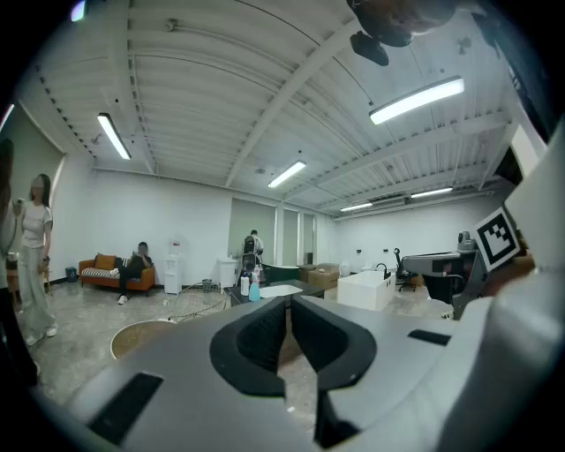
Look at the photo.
Work out how much farther the spot at pixel (192, 257) lies from the camera than the spray bottle at (254, 291) does. Roughly is fine. Spell it out. -> six feet
Next, the distance between the spray bottle at (254, 291) and the spot at pixel (378, 212). Roughly is fine. Spell it out. -> seventeen feet
Verify: the spot at pixel (292, 244) has smaller depth from the camera than the spot at pixel (260, 179). -> no
how far away is the spot at pixel (378, 212) from the camera in this shot
Roughly is fine. Spell it out. -> fourteen feet
